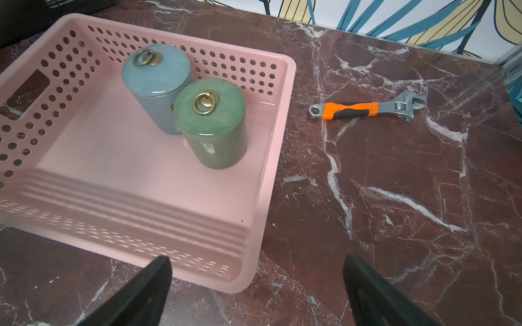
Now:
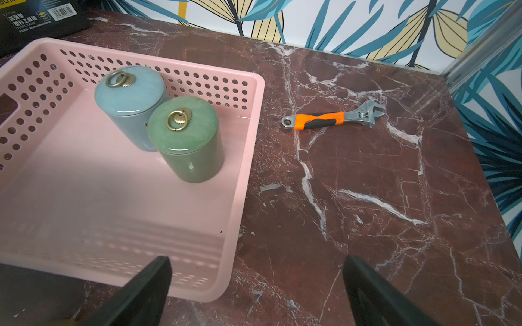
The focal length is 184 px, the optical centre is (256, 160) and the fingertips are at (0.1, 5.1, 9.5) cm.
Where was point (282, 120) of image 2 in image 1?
[310, 108]
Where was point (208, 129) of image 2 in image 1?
[235, 115]
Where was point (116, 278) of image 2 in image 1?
[143, 260]
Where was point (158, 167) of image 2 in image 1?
[181, 151]
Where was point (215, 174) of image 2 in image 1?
[237, 161]
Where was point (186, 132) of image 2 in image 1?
[212, 116]
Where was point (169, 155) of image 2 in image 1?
[194, 140]
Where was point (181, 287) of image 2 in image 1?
[203, 274]
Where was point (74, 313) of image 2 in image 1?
[102, 285]
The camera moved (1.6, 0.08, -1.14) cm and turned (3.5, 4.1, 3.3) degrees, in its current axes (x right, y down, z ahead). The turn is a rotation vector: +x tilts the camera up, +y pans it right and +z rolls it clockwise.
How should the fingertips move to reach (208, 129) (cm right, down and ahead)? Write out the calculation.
In image 1: (235, 115)
Lens distortion: small
Corrected for the turn = (235, 115) rotated by (-3.5, -4.1, -3.3) degrees = (220, 128)
Parallax in x = 220 - 208 = 12 px
Pixels from centre = 220 - 256 = -36 px
Depth = (focal length * move right - pixels from centre * move ahead) / parallax = (184 * 1.6 - (-36) * (-1.14)) / 12 = (294.4 - 41.04) / 12 = 253.36 / 12 = 21.1 cm
Right of the camera: about -5.5 cm
Down from the camera: about -3.3 cm
Offset = (right, down, depth) - fingertips = (-5.5, -3.3, 21.1) - (0.1, 5.1, 9.5) = (-5.6, -8.4, 11.6) cm
If I closed now, would that point be between the fingertips? no
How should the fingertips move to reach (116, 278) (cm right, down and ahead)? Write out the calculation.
In image 1: (143, 260)
Lens distortion: small
Corrected for the turn = (143, 260) rotated by (-3.5, -4.1, -3.3) degrees = (126, 288)
Parallax in x = 126 - 116 = 10 px
Pixels from centre = 126 - 256 = -130 px
Depth = (focal length * move right - pixels from centre * move ahead) / parallax = (184 * 1.6 - (-130) * (-1.14)) / 10 = (294.4 - 148.2) / 10 = 146.2 / 10 = 14.6 cm
Right of the camera: about -11.1 cm
Down from the camera: about 8.8 cm
Offset = (right, down, depth) - fingertips = (-11.1, 8.8, 14.6) - (0.1, 5.1, 9.5) = (-11.2, 3.7, 5.1) cm
If I closed now, would that point be between the fingertips? no
